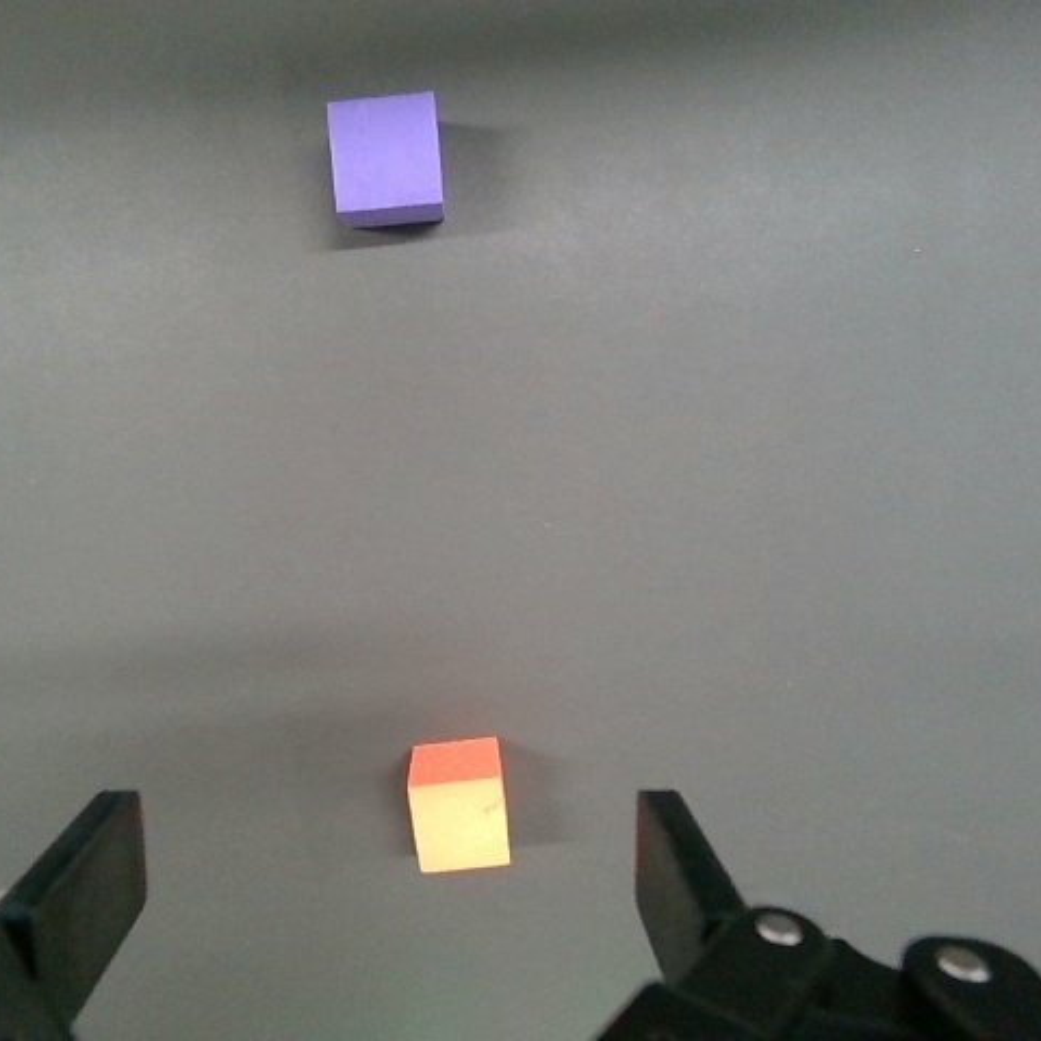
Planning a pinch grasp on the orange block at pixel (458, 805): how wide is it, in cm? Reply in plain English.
Side to side, the width of the orange block at pixel (458, 805) is about 6.3 cm.
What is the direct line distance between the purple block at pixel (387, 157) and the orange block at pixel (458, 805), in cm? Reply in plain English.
The estimated distance from the orange block at pixel (458, 805) to the purple block at pixel (387, 157) is 39.7 cm.
